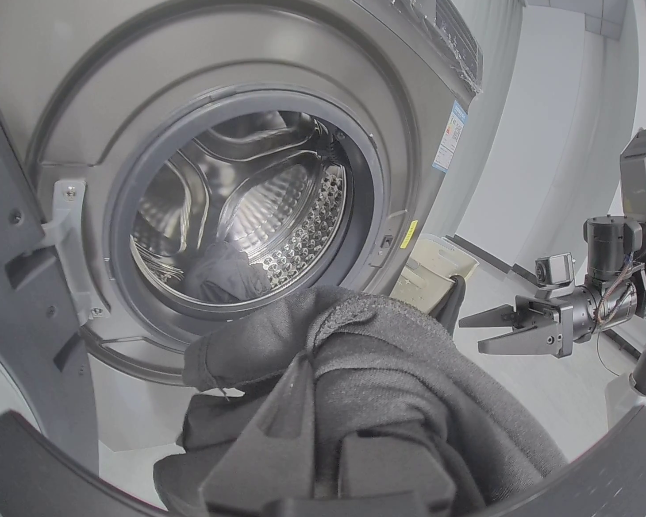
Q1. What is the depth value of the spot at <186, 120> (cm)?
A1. Its depth is about 12.6 cm.

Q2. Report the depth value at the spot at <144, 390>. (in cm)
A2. Looks like 23.5 cm.

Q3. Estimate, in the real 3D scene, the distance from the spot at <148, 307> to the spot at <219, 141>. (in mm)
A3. Close to 330 mm.

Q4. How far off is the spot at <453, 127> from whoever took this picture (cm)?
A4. Close to 30.1 cm.

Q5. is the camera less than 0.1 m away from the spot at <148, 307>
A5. no

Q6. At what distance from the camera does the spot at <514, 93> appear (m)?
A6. Roughly 1.458 m from the viewpoint.

